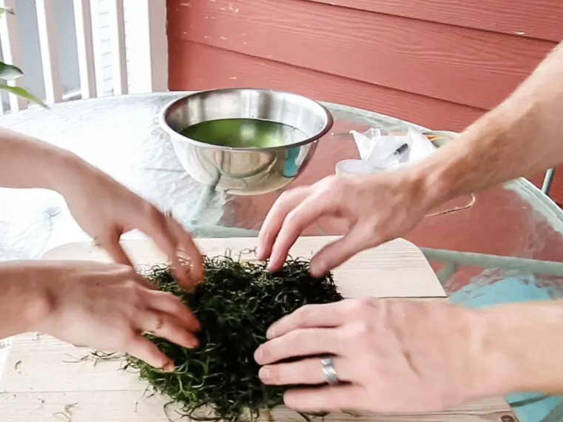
The stainless steel bowl @ (246, 159) has a depth from the camera of 125 centimetres.
